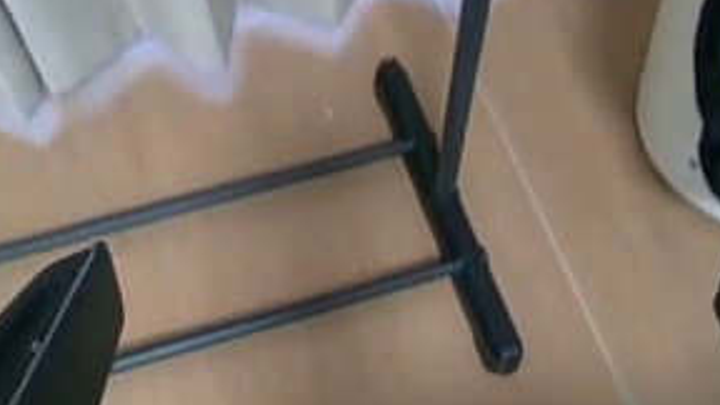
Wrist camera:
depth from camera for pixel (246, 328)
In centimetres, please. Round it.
84 cm
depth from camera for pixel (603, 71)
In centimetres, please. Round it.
104 cm
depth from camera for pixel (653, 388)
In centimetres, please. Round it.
81 cm
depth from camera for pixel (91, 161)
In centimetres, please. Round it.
97 cm
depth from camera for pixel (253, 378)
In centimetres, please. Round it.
82 cm
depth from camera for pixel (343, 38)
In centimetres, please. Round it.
106 cm
